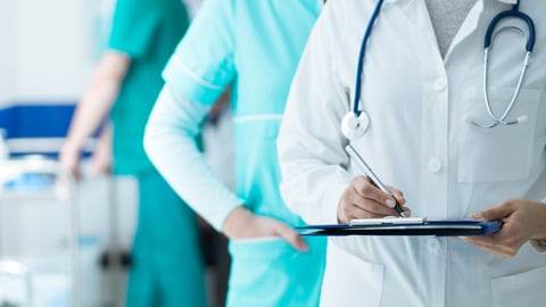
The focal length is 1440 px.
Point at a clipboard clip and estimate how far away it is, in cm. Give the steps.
Position in the image: (387, 221)
Edge pixels: (349, 222), (425, 220)
Span in the image = √((425 - 349)² + (222 - 220)²) = 76 px
True span ≈ 10.9 cm
Depth = focal length · true span / span in the image = 1440 · 10.9 / 76 = 206.5 cm
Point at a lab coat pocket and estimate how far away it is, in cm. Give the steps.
Position in the image: (498, 139)
Edge pixels: (480, 181), (522, 89)
Span in the image = √((522 - 480)² + (181 - 89)²) = 101 px
True span ≈ 15.5 cm
Depth = focal length · true span / span in the image = 1440 · 15.5 / 101 = 221.0 cm
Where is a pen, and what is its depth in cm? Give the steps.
Position in the image: (372, 176)
Edge pixels: (347, 146), (406, 216)
Span in the image = √((406 - 347)² + (216 - 146)²) = 92 px
True span ≈ 14.0 cm
Depth = focal length · true span / span in the image = 1440 · 14.0 / 92 = 219.1 cm
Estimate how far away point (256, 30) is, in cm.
261.9
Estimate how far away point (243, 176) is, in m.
2.70
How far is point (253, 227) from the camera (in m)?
2.65
